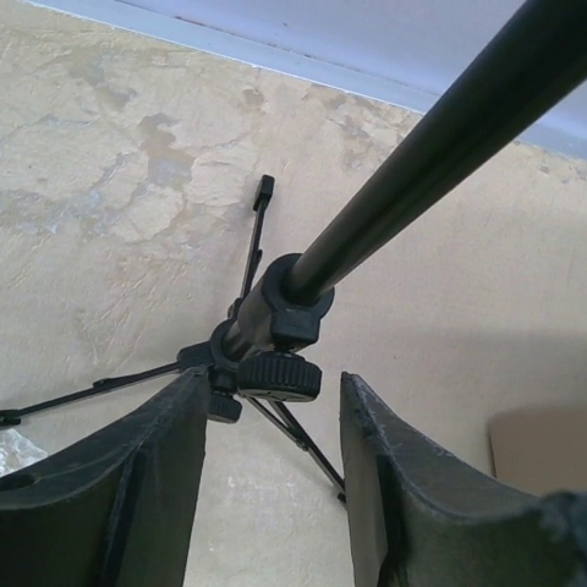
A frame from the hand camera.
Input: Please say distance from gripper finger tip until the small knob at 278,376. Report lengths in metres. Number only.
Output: 0.009
